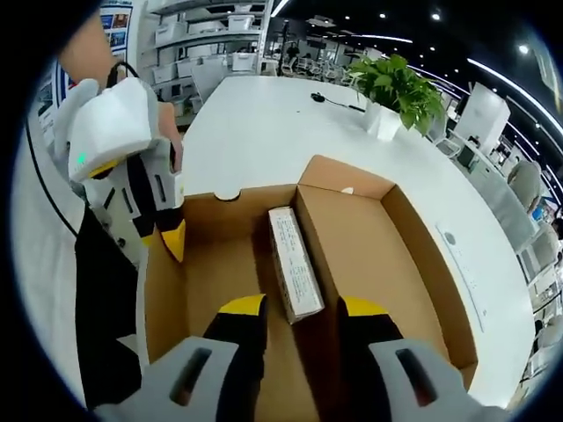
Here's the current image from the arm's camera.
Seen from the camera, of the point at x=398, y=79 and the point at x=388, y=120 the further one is the point at x=388, y=120.
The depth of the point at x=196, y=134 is 42.8 centimeters.
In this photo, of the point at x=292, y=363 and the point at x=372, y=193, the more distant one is the point at x=372, y=193.
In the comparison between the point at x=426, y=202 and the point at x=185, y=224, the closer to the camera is the point at x=185, y=224.
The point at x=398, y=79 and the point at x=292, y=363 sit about 72.1 centimeters from each other.
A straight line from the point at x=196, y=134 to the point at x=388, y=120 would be 61.1 centimeters long.
